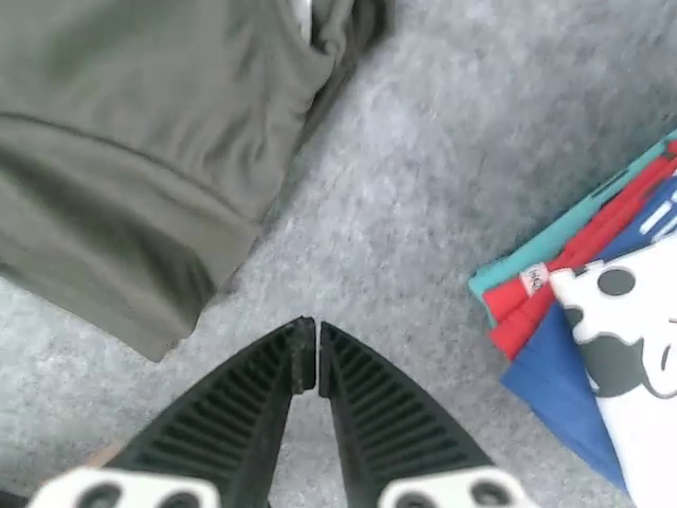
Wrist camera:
depth from camera for the spot at 225,192
(in cm)
Roughly 20.1 cm.

Please tell me the depth of the spot at 333,482 as seen from the camera. (in cm)
Roughly 25.3 cm.

Does the spot at 162,92 or the spot at 413,364 sit farther from the camera?
The spot at 413,364.

What is the distance between the camera and the spot at 231,157 (cm)?
Roughly 19.6 cm.

Is the spot at 34,396 further back in the scene than the spot at 551,131?
Yes.

Can you estimate how far the spot at 34,396 is from the spot at 231,157 (cm)?
Roughly 15.2 cm.

I need the actual distance from the spot at 162,92 to the spot at 333,482, not the on-screen one. (in cm)
Roughly 20.6 cm.

